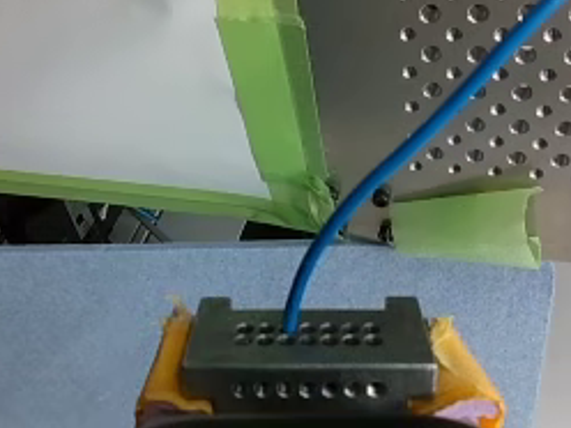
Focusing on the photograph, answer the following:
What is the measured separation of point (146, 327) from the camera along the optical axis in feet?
1.627

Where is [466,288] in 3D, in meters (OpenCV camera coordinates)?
(0.117, 0.048, 0.444)

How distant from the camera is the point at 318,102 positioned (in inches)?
14.15

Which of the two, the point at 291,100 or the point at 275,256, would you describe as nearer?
the point at 291,100

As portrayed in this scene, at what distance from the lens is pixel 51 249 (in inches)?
18.27

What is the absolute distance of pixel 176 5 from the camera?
339 mm

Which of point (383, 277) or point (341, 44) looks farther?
point (383, 277)

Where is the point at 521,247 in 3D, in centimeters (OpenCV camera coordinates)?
(12.6, 1.8, 36.8)

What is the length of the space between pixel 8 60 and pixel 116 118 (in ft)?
0.228

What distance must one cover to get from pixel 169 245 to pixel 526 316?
0.238m

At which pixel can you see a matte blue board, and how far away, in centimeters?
(12, 318), 51.1 centimeters

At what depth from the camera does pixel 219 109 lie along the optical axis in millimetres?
383

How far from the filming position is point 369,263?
17.25 inches

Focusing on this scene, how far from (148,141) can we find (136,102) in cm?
3.1

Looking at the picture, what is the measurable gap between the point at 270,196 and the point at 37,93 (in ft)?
0.500

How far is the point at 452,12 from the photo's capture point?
29.8cm

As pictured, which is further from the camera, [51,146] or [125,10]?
[51,146]

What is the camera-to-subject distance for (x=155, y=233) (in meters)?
1.073
